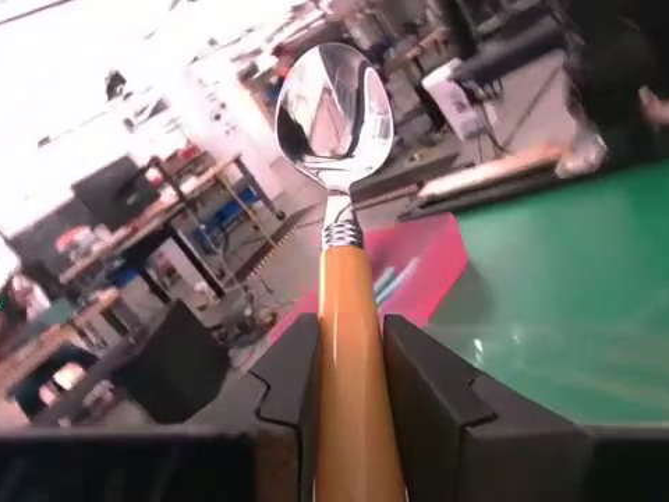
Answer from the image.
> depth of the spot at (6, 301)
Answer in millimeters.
2761
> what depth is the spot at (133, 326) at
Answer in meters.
2.801
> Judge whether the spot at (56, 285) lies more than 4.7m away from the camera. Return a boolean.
false
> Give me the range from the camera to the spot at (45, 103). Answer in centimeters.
398.6
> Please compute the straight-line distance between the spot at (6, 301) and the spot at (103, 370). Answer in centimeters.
96.2
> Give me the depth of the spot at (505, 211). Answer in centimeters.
69.0
